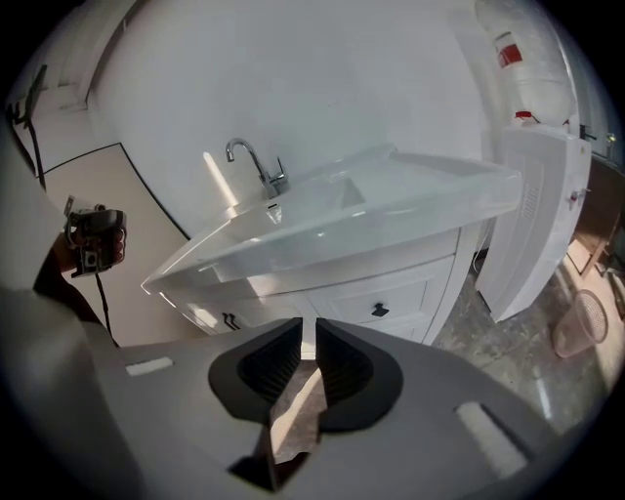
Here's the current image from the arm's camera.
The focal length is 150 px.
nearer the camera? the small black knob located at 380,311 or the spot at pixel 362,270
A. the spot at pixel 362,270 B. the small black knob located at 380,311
A

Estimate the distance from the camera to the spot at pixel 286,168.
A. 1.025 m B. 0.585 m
B

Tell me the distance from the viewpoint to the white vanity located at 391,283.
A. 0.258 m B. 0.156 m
A

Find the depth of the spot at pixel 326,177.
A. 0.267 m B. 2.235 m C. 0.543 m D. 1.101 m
C

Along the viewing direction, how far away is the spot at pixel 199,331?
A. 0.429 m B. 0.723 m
B

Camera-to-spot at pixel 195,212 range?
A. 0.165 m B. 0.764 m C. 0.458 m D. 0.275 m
B

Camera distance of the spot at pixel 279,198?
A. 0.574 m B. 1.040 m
A

